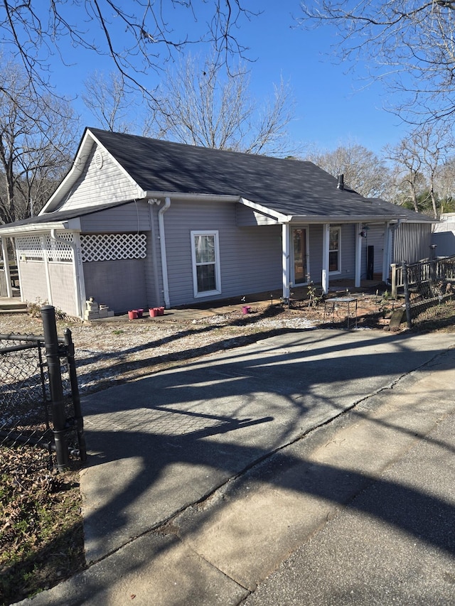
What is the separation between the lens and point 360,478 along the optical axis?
3.08 metres

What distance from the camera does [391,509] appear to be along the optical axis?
2.70 m

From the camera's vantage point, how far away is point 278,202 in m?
12.6

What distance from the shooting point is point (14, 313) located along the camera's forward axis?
12477 mm

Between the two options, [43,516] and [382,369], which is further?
[382,369]

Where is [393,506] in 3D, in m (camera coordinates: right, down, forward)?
(1.09, 1.34, 2.73)

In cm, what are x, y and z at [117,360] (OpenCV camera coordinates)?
(-182, 96, 689)

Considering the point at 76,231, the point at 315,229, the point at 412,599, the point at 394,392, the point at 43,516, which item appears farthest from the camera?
the point at 315,229

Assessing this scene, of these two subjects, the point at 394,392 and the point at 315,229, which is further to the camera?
the point at 315,229

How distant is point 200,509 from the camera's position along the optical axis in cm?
282

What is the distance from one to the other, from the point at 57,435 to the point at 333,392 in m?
3.06

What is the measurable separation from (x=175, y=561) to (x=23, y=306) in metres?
12.3

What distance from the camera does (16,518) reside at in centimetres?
280

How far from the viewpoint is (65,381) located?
598 cm

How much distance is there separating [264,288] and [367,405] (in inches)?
382

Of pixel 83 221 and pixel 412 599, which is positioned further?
pixel 83 221

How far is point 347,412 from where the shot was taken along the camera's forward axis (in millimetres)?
4297

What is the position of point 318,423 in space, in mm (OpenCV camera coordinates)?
(879, 1173, 4027)

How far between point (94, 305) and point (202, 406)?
255 inches

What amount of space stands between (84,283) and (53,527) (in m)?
8.20

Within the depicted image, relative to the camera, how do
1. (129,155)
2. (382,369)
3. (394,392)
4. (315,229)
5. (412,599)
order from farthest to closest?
1. (315,229)
2. (129,155)
3. (382,369)
4. (394,392)
5. (412,599)

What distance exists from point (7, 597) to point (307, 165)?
19827mm

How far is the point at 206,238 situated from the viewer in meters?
12.3
